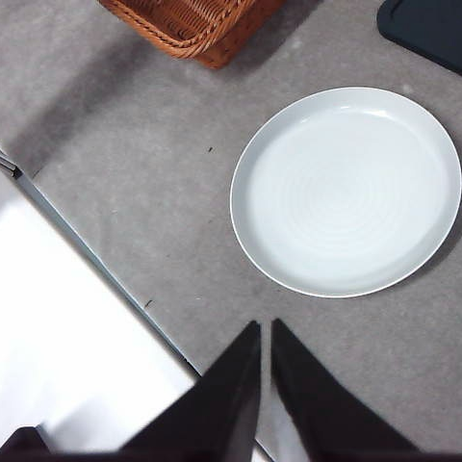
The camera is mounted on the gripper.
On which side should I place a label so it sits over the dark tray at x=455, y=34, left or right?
right
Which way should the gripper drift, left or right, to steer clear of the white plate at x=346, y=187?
left
